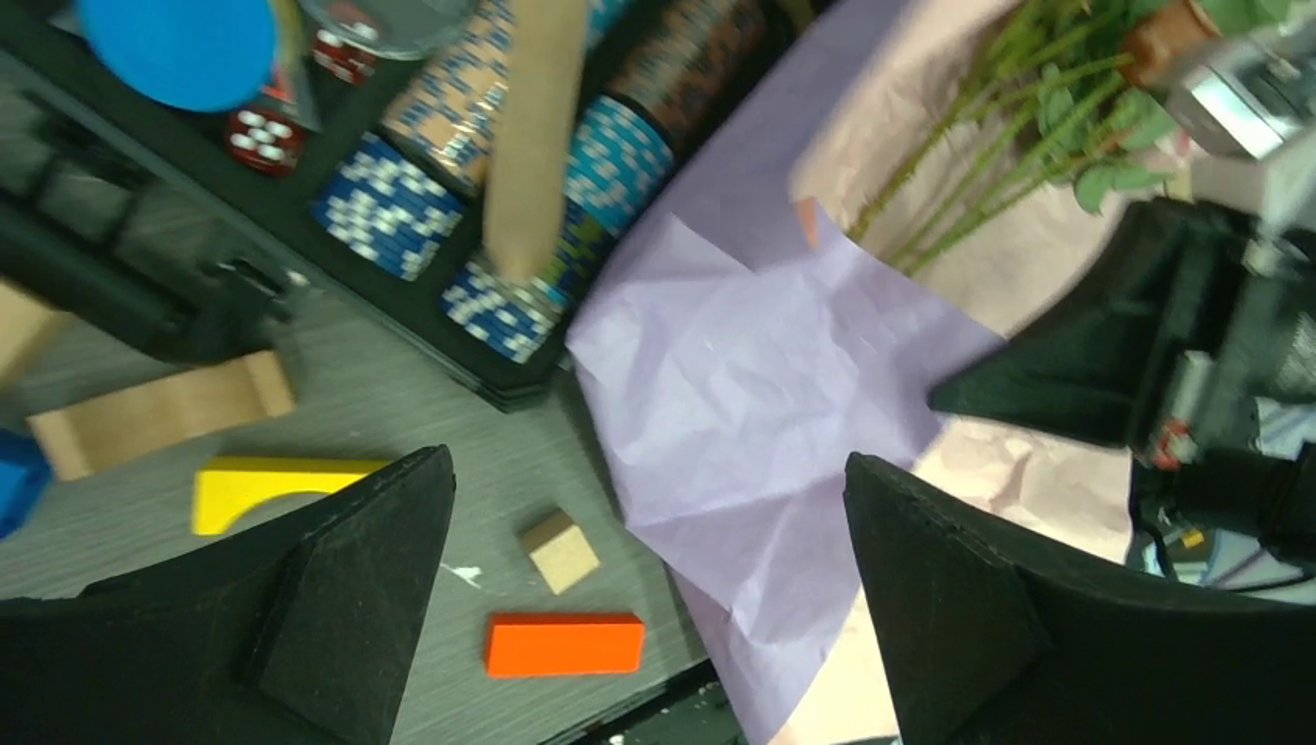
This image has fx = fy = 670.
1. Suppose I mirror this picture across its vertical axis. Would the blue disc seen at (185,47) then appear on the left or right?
Right
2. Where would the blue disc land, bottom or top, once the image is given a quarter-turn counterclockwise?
Bottom
